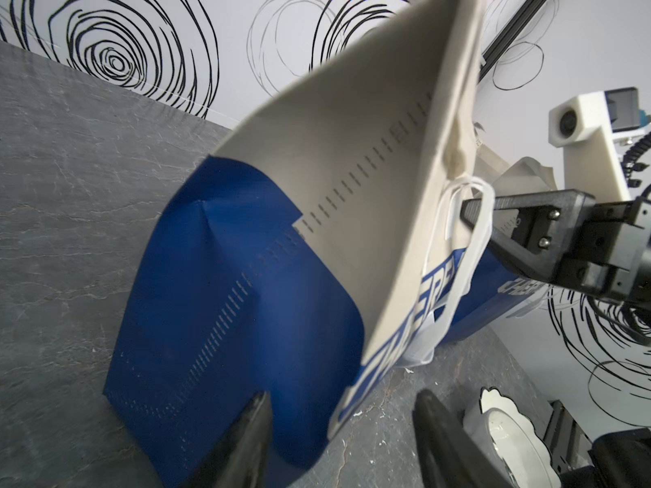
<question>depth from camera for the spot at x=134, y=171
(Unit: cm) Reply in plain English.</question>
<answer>Looking through the camera, the spot at x=134, y=171 is about 34.5cm away.</answer>
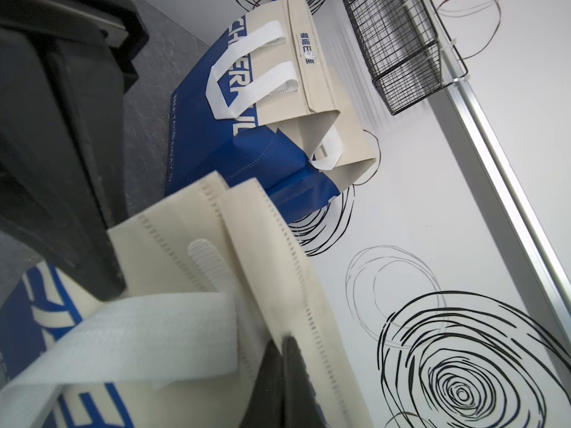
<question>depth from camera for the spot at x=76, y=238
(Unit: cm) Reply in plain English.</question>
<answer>Looking through the camera, the spot at x=76, y=238 is about 8.0cm away.</answer>
